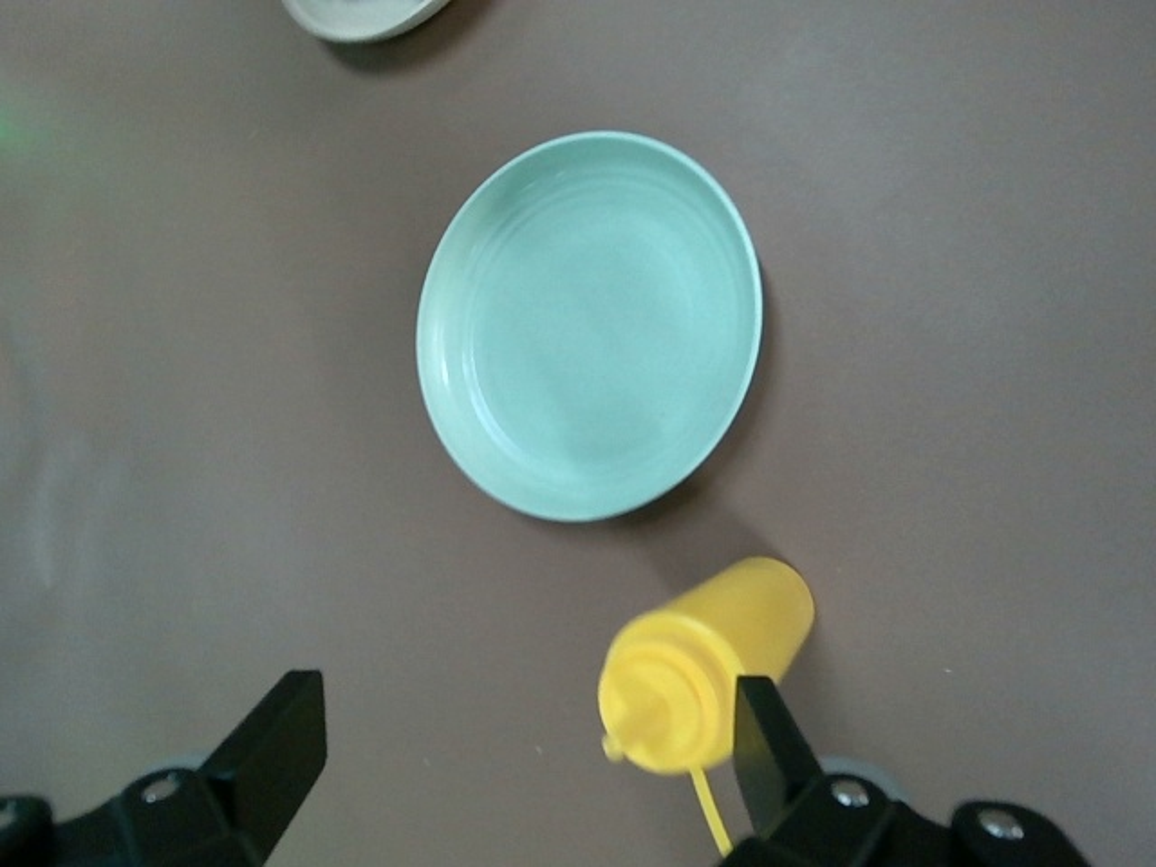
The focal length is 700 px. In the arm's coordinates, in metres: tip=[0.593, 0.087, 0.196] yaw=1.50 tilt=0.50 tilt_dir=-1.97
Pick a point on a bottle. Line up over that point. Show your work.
Bottle: at (708, 678)
Going straight down, the gripper lands at: (629, 636)
Offset right in the picture ≈ 0.025 m
Offset up in the picture ≈ -0.008 m
Picture right, in the arm's axes = (cos(yaw), sin(yaw)) = (cos(1.50), sin(1.50)) = (0.071, 0.997)
Picture up, in the arm's axes = (-sin(yaw), cos(yaw)) = (-0.997, 0.071)
Move = offset right × picture right + offset up × picture up = 0.025 × (0.071, 0.997) + (-0.008) × (-0.997, 0.071) = (0.010, 0.024) m
Target = tip + move = (0.593, 0.087) + (0.010, 0.024) = (0.603, 0.111) m
Length of the move = √(0.010² + 0.024²) = 0.026 m
Already lined up (within 0.02 m)? 0.026 ≥ 0.02, so no
